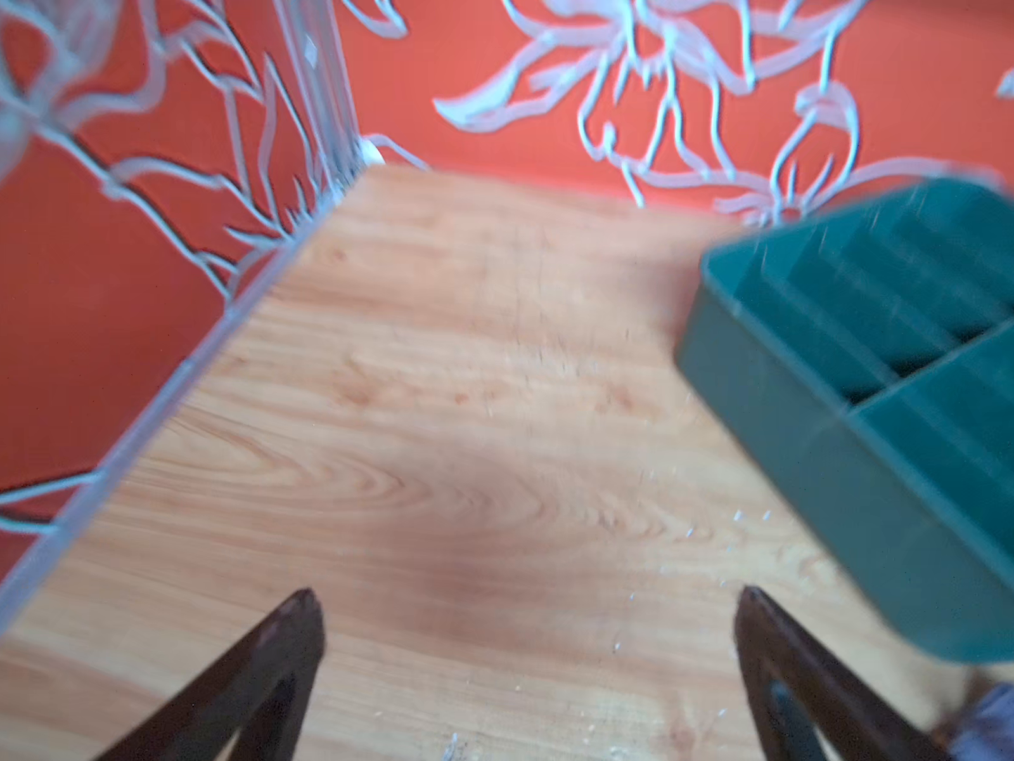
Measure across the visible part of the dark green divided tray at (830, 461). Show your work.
Actual size ≈ 29.6 cm
Edge pixels: (899, 191), (899, 633)
Apparent size = 633 − 191 = 442 px
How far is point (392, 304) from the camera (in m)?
0.348
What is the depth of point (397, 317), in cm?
33.9
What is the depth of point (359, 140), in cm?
50.0
